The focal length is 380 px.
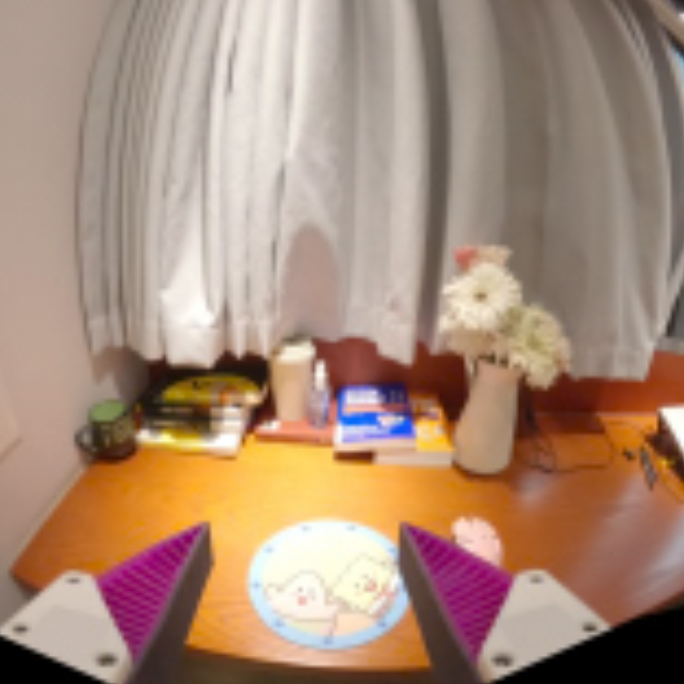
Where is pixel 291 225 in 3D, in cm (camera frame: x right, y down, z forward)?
(-7.7, -18.8, 59.4)

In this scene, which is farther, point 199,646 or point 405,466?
point 405,466

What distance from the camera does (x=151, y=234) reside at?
0.551 metres

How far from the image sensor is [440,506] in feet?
1.880

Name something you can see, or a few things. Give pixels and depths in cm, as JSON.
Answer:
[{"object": "blue box", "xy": [374, 414], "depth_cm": 73.5}, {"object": "orange-brown wooden desk", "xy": [598, 528], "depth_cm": 49.4}, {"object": "round light-blue mouse mat", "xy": [326, 580], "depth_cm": 43.1}]

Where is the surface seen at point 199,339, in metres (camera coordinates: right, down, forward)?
(-0.227, -0.007, 0.587)

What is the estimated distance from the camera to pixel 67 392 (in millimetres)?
556

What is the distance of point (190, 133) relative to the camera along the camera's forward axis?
0.523m

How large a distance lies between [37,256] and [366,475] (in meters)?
0.677

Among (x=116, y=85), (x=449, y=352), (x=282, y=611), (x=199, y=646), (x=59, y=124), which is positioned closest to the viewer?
(x=199, y=646)

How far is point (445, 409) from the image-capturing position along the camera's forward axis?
84.8cm

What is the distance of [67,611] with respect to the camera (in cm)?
6.0

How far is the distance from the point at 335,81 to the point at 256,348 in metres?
0.496

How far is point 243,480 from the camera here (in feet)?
2.022

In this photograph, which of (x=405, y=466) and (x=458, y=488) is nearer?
(x=458, y=488)

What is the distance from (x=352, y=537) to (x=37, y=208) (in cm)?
72.0

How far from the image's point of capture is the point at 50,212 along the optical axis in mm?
476

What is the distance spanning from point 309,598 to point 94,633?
42.8cm
